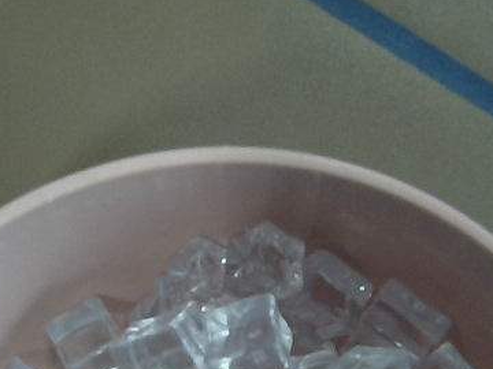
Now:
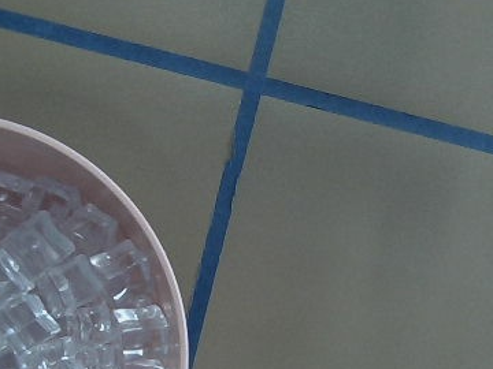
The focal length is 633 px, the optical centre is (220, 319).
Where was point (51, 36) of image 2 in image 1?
[409, 56]
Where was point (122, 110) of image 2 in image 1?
[474, 192]
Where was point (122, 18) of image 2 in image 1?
out of view
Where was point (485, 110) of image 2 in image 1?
out of view
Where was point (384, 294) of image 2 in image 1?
out of view
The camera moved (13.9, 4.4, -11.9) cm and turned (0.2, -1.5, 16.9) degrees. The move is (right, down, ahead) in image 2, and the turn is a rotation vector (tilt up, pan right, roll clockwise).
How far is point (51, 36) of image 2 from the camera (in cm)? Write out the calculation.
Same point in image 1: (409, 56)
Lens distortion: small
Corrected for the turn = (409, 56) rotated by (-0.2, 1.5, -16.9) degrees = (342, 11)
Disparity in x = 342 - 51 = 291 px
Pixels from centre = 342 - 220 = 122 px
Depth = (focal length · move right - pixels from centre · move ahead) / disparity = (633 · 13.9 - 122 · (-11.9)) / 291 = (8798.7 - (-1451.8)) / 291 = 10250.5 / 291 = 35.2 cm
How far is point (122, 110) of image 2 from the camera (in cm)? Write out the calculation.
Same point in image 1: (474, 192)
Lens distortion: small
Corrected for the turn = (474, 192) rotated by (-0.2, 1.5, -16.9) degrees = (445, 122)
Disparity in x = 445 - 122 = 323 px
Pixels from centre = 445 - 220 = 225 px
Depth = (focal length · move right - pixels from centre · move ahead) / disparity = (633 · 13.9 - 225 · (-11.9)) / 323 = (8798.7 - (-2677.5)) / 323 = 11476.2 / 323 = 35.5 cm
